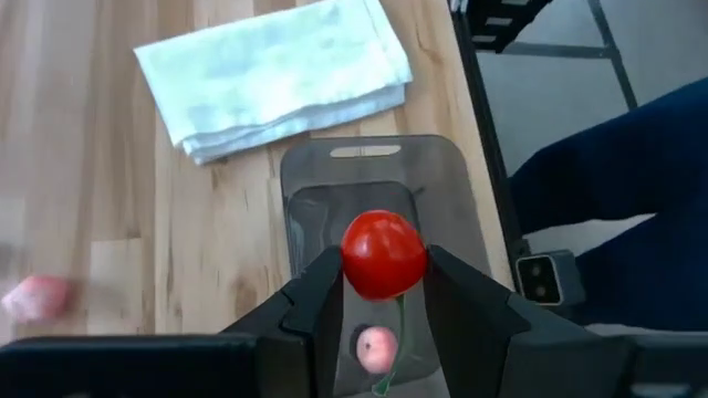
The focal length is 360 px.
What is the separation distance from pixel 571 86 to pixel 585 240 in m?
0.85

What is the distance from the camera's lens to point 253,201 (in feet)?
1.03

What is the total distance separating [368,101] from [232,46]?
140 millimetres

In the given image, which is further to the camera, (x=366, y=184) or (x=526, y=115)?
(x=526, y=115)

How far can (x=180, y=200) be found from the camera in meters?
0.30

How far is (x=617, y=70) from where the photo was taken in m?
1.96

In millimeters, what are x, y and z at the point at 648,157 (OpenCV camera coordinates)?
(447, -69, 541)

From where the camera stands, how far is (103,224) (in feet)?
0.92

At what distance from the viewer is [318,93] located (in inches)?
13.46

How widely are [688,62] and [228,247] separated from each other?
294.9 centimetres

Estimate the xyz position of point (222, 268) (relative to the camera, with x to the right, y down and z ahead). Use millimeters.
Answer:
(-109, 54, 292)

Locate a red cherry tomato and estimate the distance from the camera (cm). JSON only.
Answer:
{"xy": [382, 253], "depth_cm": 9.7}

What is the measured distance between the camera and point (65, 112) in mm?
296

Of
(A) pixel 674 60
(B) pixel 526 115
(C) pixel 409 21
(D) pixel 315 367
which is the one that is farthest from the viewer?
(A) pixel 674 60

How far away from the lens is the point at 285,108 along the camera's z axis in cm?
32.9

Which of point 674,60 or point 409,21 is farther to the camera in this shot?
point 674,60

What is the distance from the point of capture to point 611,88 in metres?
1.90

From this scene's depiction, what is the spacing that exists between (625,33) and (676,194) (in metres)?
2.14
